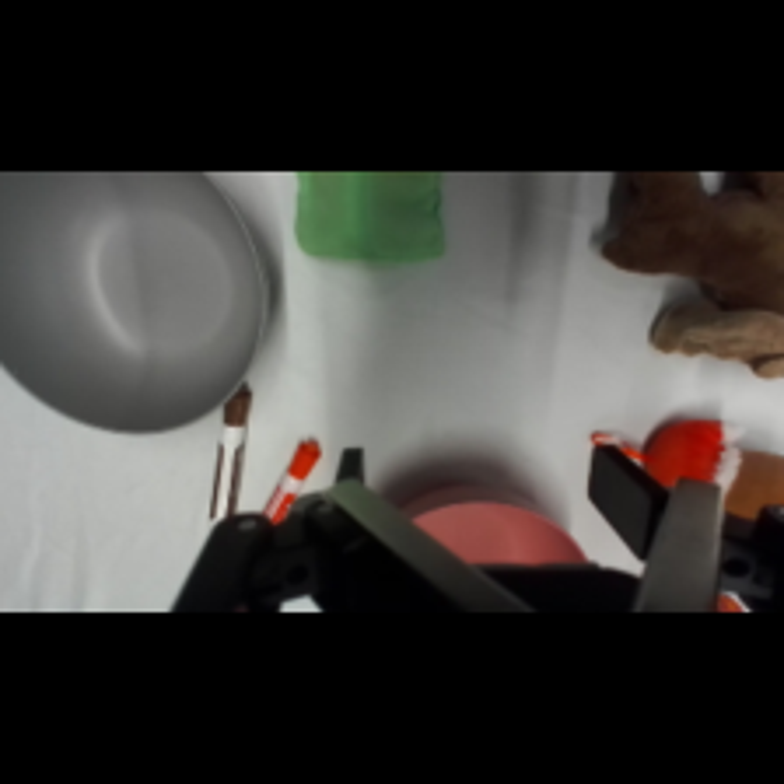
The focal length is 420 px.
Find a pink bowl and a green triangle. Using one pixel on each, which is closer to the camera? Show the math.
Pink bowl: at (481, 523), depth ≈ 35.0 cm
Green triangle: at (369, 215), depth ≈ 24.5 cm
Depths: 24.5 < 35.0
Closer to the camera: green triangle
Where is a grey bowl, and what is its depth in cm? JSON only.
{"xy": [124, 299], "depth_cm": 30.1}
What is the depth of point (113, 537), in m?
0.362
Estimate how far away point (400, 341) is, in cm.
31.0
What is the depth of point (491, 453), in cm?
33.6
